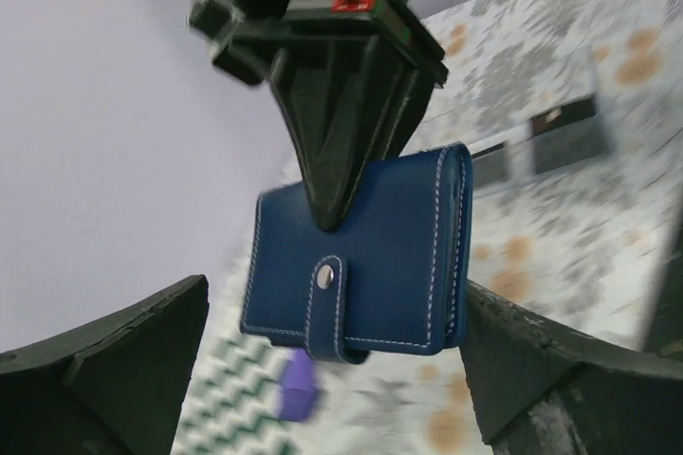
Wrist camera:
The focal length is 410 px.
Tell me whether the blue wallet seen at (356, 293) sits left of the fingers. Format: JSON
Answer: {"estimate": false}
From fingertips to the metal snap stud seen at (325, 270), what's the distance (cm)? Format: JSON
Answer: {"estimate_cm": 1.8}
